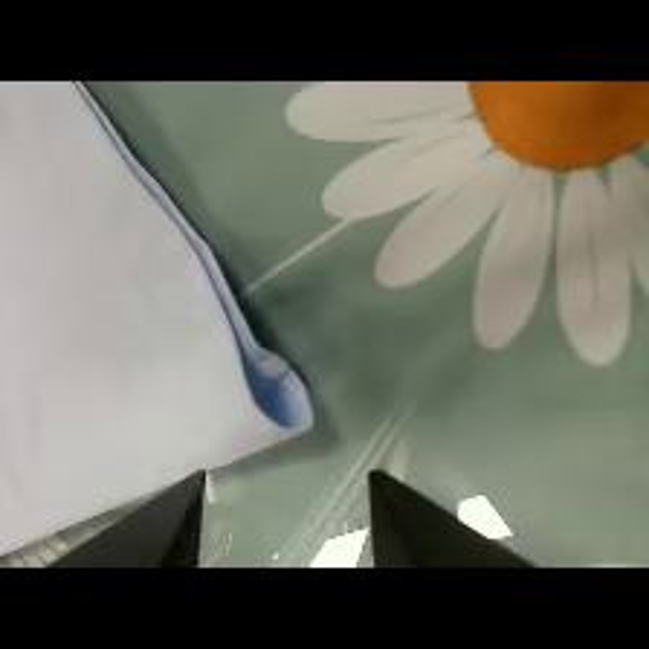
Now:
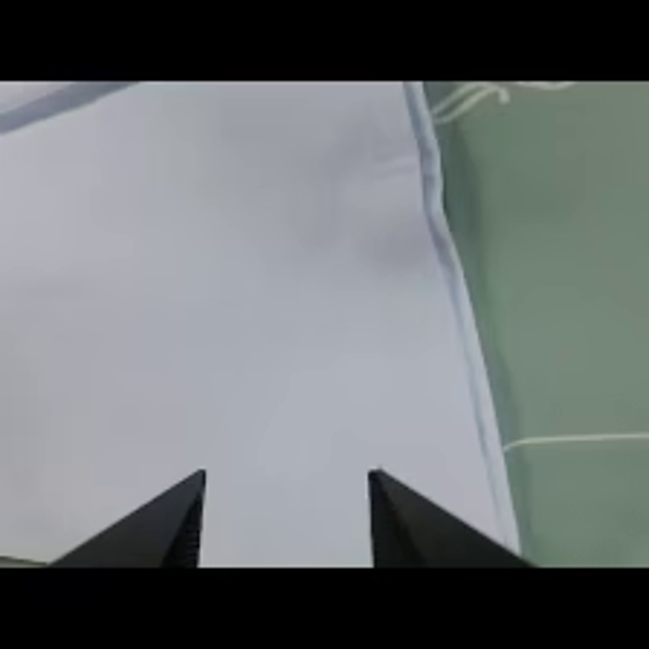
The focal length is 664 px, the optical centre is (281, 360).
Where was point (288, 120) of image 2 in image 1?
out of view
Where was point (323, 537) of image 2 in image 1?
hidden
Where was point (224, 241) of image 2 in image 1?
out of view
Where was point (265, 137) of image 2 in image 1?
out of view
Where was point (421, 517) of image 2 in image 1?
on the gripper
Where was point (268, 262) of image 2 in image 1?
out of view
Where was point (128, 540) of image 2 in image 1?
on the gripper
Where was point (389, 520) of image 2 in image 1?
on the gripper
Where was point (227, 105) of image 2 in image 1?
out of view
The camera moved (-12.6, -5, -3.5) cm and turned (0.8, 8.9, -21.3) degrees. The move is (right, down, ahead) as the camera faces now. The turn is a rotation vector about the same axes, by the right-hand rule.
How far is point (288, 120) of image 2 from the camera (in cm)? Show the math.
Match in image 1: out of view, so can't triangulate
Depth ≈ 24.8 cm
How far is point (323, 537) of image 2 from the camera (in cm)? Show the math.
Match in image 1: hidden, so can't triangulate
Depth ≈ 30.1 cm
